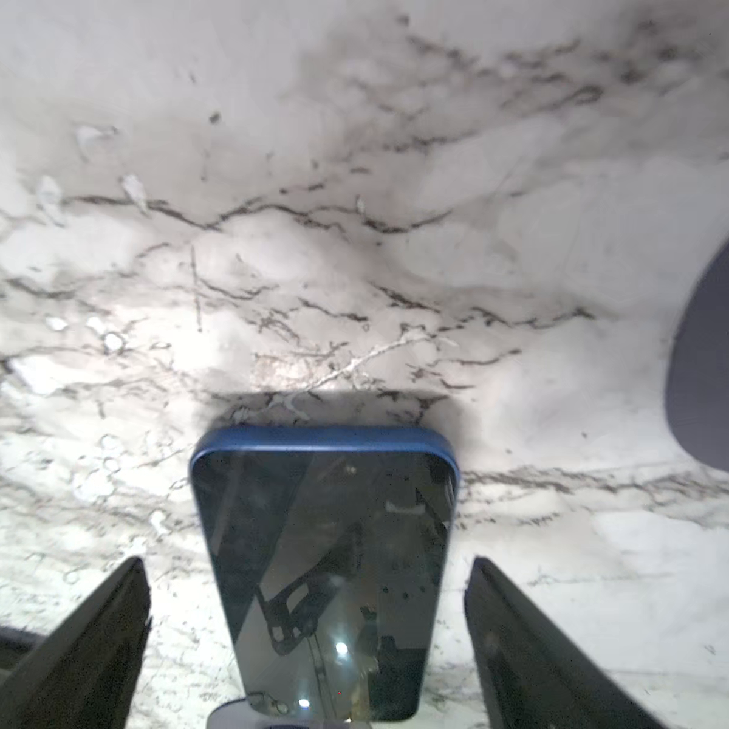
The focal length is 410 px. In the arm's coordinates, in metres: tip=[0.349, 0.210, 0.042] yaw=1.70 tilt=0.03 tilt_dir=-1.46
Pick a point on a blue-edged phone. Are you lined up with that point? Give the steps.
Blue-edged phone: pixel (326, 506)
Spot straight below the gripper: (317, 506)
Error right in the picture ≈ 0.002 m
Error up in the picture ≈ 0.000 m
Picture right, in the arm's axes = (cos(yaw), sin(yaw)) = (cos(1.70), sin(1.70)) = (-0.129, 0.992)
Picture up, in the arm's axes = (-sin(yaw), cos(yaw)) = (-0.992, -0.129)
Move = error right × picture right + error up × picture up = 0.002 × (-0.129, 0.992) + 0.000 × (-0.992, -0.129) = (0.000, 0.002) m
New position = tip + move = (0.349, 0.210) + (0.000, 0.002) = (0.349, 0.212) m
Length of the move = √(0.000² + 0.002²) = 0.002 m
Lined up (within 0.02 m)? 0.002 < 0.02, so yes
